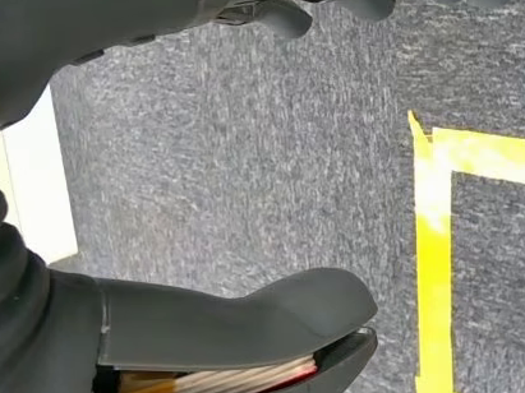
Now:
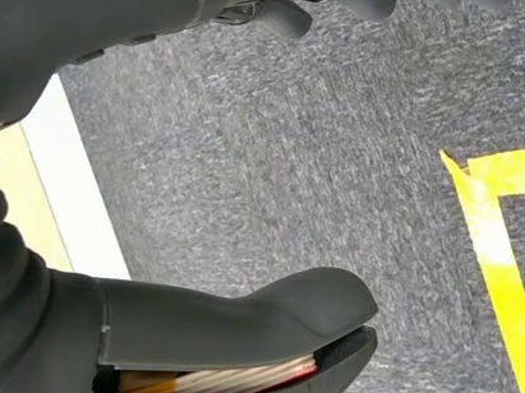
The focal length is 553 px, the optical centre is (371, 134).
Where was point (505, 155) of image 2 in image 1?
[471, 134]
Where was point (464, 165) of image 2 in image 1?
[428, 131]
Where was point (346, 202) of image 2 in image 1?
[301, 131]
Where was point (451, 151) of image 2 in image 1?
[420, 114]
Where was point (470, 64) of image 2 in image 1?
[464, 37]
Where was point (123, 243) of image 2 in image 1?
[59, 104]
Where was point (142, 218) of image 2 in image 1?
[84, 86]
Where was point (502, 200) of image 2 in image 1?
[455, 176]
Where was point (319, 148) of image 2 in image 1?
[288, 72]
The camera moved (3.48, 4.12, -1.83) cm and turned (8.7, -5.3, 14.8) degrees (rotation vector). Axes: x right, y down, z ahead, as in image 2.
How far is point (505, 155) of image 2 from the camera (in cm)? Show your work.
Match in image 1: (471, 134)
Lens distortion: small
With the camera's turn undone = (471, 134) rotated by (-8.7, 5.3, -14.8) degrees = (533, 185)
Disparity in y = 185 − 155 = 30 px
Pixels from centre = 185 − 134 = 51 px
Depth = (focal length × move down − pixels from centre × move ahead) / disparity = (553 × 4.12 − 51 × (-1.83)) / 30 = (2278.36 − (-93.33)) / 30 = 2371.69 / 30 = 79.1 cm
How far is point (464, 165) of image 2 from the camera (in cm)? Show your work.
Match in image 1: (428, 131)
Lens distortion: small
With the camera's turn undone = (428, 131) rotated by (-8.7, 5.3, -14.8) degrees = (489, 194)
Disparity in y = 194 − 165 = 29 px
Pixels from centre = 194 − 134 = 60 px
Depth = (focal length × move down − pixels from centre × move ahead) / disparity = (553 × 4.12 − 60 × (-1.83)) / 29 = (2278.36 − (-109.8)) / 29 = 2388.16 / 29 = 82.4 cm
